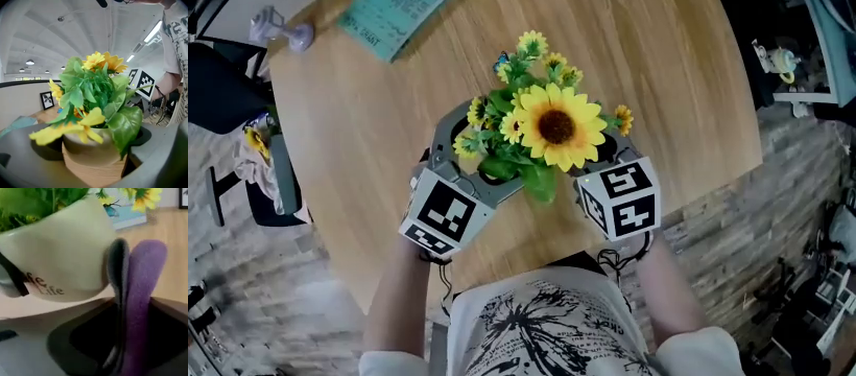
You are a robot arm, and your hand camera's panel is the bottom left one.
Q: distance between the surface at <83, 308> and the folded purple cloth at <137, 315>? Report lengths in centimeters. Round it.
4 cm
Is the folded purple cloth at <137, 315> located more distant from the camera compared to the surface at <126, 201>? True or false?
false
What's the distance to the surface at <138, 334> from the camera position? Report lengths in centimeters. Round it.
10 cm
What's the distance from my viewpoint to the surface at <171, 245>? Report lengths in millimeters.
266 mm
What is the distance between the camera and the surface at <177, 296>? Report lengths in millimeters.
193 mm
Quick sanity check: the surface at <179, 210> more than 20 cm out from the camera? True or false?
true
